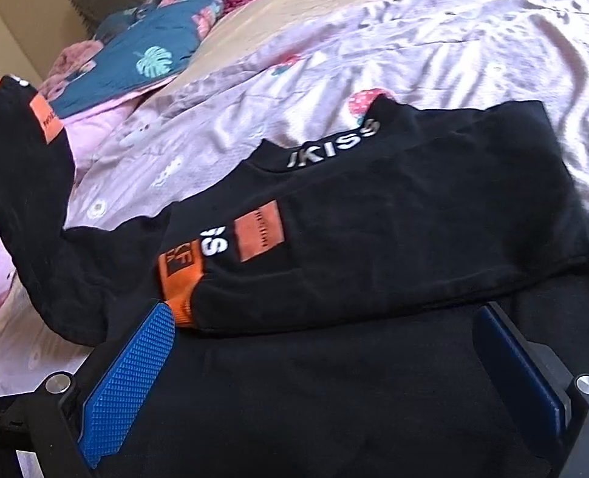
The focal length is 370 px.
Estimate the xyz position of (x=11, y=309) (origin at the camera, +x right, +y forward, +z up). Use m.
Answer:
(-0.477, 0.487, -0.131)

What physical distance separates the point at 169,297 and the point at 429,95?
0.322 m

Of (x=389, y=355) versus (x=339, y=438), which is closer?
(x=339, y=438)

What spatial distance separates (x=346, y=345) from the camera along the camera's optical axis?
214 mm

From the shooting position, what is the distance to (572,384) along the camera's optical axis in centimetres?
6.2

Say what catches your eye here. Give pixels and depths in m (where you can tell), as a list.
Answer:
- sleeve (17, 193)
- lilac bedsheet (538, 47): 0.317 m
- small black sweatshirt (386, 229): 0.253 m

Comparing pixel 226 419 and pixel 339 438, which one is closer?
pixel 339 438

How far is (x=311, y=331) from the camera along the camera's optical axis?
0.231 metres

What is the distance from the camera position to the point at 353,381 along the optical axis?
19.6 centimetres

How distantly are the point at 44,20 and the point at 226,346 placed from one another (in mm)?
2813

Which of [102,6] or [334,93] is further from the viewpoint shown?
[102,6]

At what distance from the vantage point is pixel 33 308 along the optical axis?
447 millimetres

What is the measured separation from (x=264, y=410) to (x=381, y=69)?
1.333ft

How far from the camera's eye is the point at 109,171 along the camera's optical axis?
24.16 inches

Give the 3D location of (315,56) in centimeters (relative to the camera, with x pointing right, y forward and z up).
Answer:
(3.0, 53.8, 28.7)

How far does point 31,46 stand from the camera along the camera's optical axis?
6.461ft

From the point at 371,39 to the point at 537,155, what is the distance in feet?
1.254

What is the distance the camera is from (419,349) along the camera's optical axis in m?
0.191
